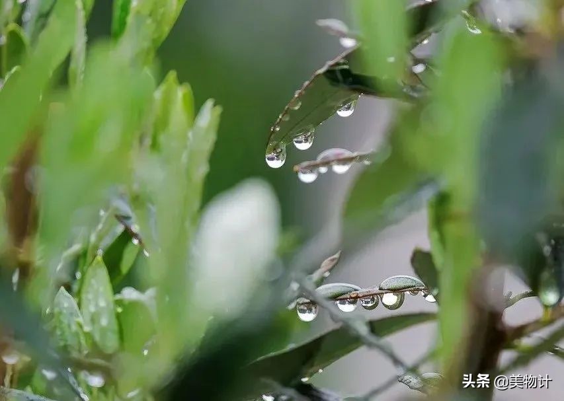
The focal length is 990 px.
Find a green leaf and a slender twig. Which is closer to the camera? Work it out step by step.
Green leaf: pixel (100, 307), depth ≈ 19.3 cm
Slender twig: pixel (352, 325), depth ≈ 16.3 cm
Comparison: 16.3 < 19.3
Answer: slender twig
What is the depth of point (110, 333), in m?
0.19
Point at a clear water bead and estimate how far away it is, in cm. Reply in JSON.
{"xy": [332, 156], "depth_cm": 20.0}
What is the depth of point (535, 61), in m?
0.15
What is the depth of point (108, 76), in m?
0.16
